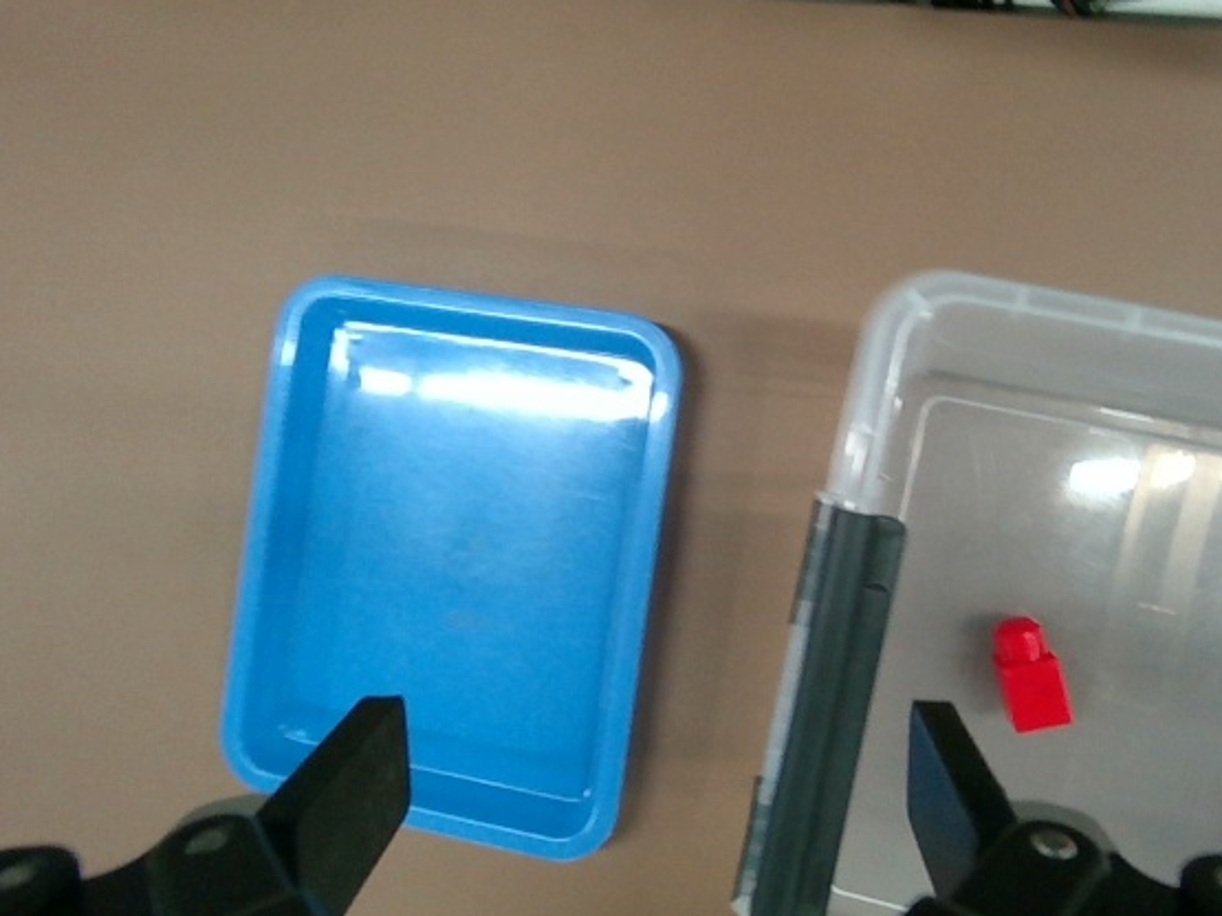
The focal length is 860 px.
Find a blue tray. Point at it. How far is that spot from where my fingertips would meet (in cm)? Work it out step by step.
Where the fingertips would meet: at (657, 750), depth ≈ 16.4 cm
Blue tray: at (463, 472), depth ≈ 55.3 cm
Forward = object depth - fingertip depth = 55.3 - 16.4 = 38.9 cm
Right of the fingertips ≈ -15.0 cm
Down from the fingertips ≈ -3.3 cm
Distance = sqrt(forward^2 + right^2 + down^2) = sqrt(38.9^2 + (-15.0)^2 + (-3.3)^2) = 41.8 cm
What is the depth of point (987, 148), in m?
0.512
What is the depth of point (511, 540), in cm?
54.8
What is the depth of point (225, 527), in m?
0.577
